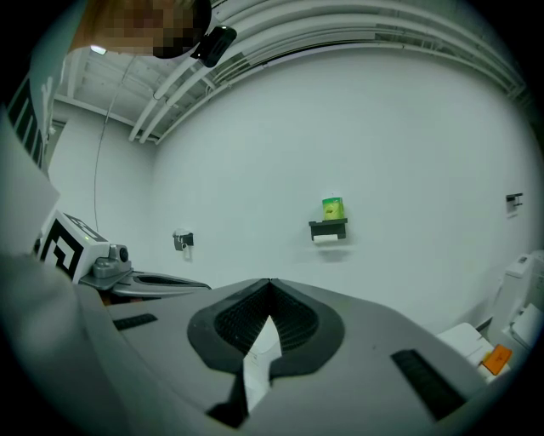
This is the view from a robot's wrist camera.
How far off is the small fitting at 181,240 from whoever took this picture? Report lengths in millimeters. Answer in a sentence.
The small fitting at 181,240 has a depth from the camera of 949 millimetres.
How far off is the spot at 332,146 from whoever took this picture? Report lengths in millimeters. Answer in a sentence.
The spot at 332,146 has a depth from the camera of 609 millimetres.
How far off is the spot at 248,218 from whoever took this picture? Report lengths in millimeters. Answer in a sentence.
The spot at 248,218 has a depth from the camera of 788 millimetres.
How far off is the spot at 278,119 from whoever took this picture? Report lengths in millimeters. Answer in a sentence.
The spot at 278,119 has a depth from the camera of 756 millimetres.
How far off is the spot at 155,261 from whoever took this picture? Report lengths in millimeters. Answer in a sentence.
The spot at 155,261 has a depth from the camera of 1351 millimetres.
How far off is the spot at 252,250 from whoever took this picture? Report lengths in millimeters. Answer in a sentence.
The spot at 252,250 has a depth from the camera of 760 millimetres.
